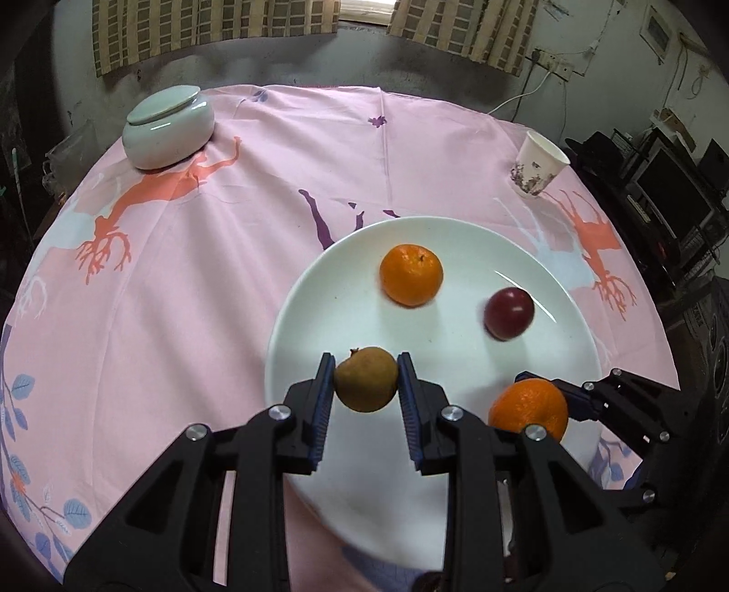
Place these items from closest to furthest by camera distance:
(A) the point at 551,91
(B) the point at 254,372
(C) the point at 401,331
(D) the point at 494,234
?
(B) the point at 254,372
(C) the point at 401,331
(D) the point at 494,234
(A) the point at 551,91

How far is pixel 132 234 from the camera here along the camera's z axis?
0.677 feet

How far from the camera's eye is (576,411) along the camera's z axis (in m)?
0.114

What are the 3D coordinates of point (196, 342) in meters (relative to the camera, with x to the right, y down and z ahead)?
(-0.117, 0.037, 0.168)

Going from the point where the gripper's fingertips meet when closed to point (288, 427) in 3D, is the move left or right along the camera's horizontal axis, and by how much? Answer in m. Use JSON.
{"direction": "left", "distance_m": 0.022}

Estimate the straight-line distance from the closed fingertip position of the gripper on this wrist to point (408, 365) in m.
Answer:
0.028

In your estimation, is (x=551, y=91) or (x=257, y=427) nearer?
(x=257, y=427)

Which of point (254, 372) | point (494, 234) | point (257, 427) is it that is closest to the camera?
point (257, 427)

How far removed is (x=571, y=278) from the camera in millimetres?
258

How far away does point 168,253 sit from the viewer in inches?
7.94

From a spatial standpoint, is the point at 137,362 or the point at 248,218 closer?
the point at 137,362

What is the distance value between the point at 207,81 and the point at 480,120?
0.914 m

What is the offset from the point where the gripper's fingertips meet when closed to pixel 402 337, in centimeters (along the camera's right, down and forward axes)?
(2.7, -0.1, 6.1)

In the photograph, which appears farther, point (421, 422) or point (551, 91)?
point (551, 91)

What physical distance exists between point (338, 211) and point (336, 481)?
0.216m

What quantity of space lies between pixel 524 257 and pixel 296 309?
0.197 m

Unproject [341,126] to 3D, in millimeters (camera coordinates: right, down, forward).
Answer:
(-32, -227, 344)

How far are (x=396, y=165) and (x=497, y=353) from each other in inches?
9.41

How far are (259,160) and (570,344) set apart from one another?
36.5 cm

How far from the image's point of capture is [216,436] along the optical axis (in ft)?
0.229

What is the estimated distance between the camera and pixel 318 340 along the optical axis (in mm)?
172

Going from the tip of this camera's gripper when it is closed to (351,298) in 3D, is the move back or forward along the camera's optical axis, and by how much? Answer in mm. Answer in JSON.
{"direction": "forward", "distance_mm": 63}

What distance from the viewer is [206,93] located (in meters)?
0.391

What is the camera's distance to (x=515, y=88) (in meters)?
0.744

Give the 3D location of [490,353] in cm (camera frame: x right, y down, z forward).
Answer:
(9.6, 4.9, 19.4)

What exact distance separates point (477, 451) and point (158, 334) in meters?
0.210

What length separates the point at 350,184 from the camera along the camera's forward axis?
282 mm
